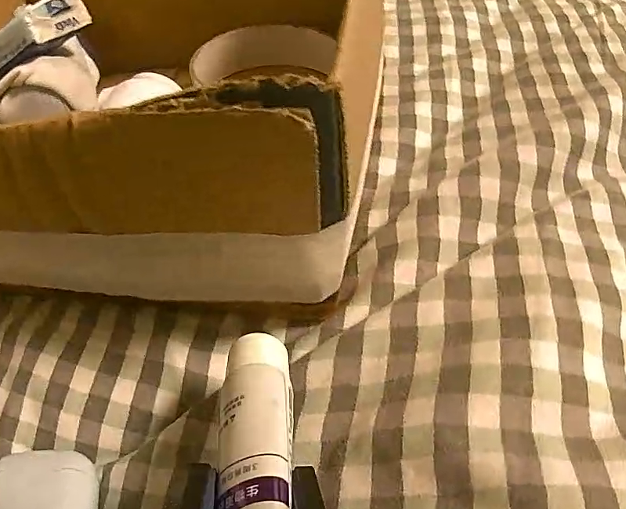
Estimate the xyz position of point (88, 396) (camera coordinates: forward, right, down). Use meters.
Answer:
(0.176, -0.091, 0.056)

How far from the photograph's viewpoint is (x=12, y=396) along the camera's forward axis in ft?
0.565

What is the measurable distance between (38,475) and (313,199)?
0.468 ft

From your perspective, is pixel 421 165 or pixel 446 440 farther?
pixel 421 165

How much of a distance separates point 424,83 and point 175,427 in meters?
0.234

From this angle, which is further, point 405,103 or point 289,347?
point 405,103

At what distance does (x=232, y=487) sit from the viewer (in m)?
0.097

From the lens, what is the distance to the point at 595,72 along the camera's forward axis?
0.232 m

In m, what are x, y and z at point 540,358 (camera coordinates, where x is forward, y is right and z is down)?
(0.135, 0.071, 0.028)

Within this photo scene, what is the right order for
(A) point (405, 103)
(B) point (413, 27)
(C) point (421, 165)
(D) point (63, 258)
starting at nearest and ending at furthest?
(D) point (63, 258) < (C) point (421, 165) < (A) point (405, 103) < (B) point (413, 27)

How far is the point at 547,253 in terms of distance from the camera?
171mm

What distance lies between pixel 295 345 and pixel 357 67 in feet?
0.350

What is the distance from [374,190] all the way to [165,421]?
0.147 metres

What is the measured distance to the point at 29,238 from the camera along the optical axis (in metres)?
0.153

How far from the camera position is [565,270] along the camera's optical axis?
16.2 cm

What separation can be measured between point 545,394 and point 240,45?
0.248 m

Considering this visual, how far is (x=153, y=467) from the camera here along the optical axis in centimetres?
15.5

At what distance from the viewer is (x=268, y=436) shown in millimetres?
111

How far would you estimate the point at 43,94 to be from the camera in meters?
0.196

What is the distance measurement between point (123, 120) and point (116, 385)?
11.7cm

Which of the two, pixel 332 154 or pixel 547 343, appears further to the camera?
pixel 547 343

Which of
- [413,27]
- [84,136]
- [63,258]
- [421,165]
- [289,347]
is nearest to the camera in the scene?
[84,136]

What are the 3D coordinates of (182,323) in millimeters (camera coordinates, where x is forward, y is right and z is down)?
(196, -54, 28)
